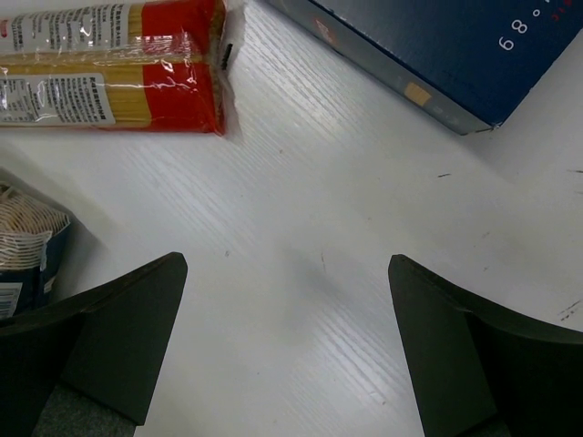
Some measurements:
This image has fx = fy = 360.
(1) For this image, is the camera closer to point [390, 154] or not, when compared with the dark blue box at [446, 46]? (Y/N)
Solution: N
(2) Let me know the depth of point [491, 135].
Solution: Around 21.8 cm.
(3) For this image, determine the depth of point [413, 268].
Solution: Maybe 12.3 cm.
